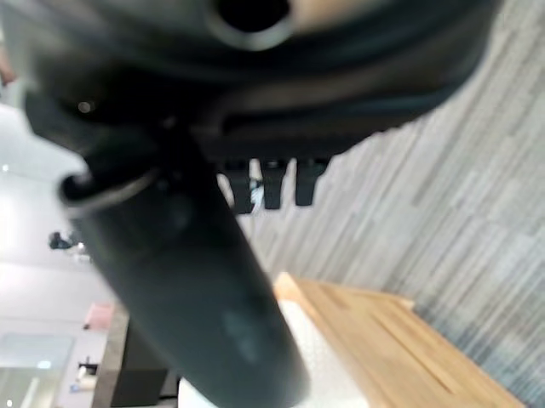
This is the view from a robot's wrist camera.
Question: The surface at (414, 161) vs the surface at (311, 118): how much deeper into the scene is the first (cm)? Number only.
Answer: 75.4

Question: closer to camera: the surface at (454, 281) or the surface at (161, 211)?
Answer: surface at (161, 211)

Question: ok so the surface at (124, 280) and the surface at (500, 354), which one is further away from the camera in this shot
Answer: surface at (500, 354)

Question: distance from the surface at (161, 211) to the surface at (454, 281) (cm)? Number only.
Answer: 77.8

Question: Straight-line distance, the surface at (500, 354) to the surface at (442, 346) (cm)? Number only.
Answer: 12.1

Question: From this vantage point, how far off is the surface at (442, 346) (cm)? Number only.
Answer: 54.4

